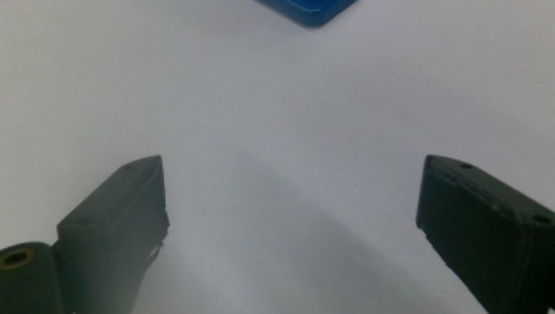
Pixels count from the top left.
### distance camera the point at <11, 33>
I'd say 21.7 centimeters.

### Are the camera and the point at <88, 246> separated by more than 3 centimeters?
yes

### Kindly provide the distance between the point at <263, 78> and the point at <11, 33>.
17.8 centimeters

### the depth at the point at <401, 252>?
Roughly 13.9 centimeters from the viewpoint.

